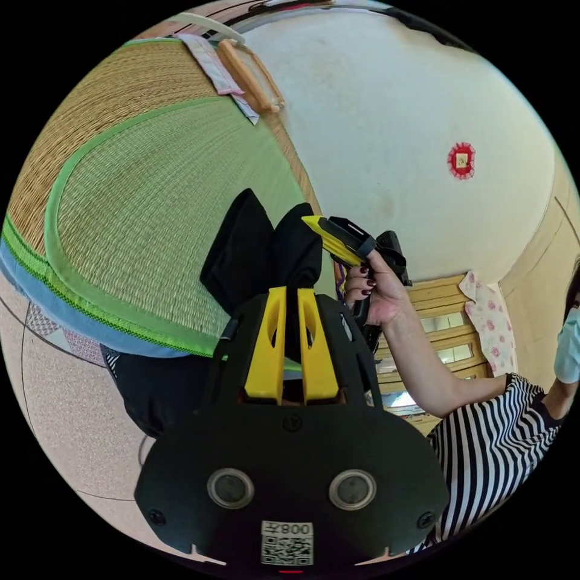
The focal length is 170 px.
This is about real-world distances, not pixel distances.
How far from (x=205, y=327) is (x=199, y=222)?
121mm

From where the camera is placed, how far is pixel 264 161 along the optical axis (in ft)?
1.18

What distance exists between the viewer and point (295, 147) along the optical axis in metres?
0.64

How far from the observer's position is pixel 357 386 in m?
0.06

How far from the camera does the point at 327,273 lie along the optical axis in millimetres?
917

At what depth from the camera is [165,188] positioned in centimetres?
12.5

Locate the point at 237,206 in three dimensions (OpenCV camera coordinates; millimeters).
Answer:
(-85, -136, 227)

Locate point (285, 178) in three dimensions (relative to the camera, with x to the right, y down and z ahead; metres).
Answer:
(-0.027, -0.397, 0.491)

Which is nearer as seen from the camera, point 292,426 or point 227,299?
point 292,426

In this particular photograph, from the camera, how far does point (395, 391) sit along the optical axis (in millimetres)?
1461

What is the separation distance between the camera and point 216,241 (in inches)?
7.50

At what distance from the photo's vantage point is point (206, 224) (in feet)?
0.60

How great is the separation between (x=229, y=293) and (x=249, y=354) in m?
0.12

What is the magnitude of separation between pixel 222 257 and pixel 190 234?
45mm

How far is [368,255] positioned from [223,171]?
10.34 inches

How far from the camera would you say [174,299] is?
13.5cm

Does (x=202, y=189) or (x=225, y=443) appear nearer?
(x=225, y=443)

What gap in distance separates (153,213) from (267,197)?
295 mm

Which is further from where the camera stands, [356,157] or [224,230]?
[356,157]

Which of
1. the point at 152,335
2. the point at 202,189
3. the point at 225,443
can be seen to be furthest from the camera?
the point at 202,189

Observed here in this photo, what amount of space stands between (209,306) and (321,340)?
0.468 feet

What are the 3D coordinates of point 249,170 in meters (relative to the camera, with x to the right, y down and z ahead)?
(-0.092, -0.262, 0.289)

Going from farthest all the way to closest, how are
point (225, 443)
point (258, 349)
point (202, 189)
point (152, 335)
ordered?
point (202, 189), point (152, 335), point (258, 349), point (225, 443)
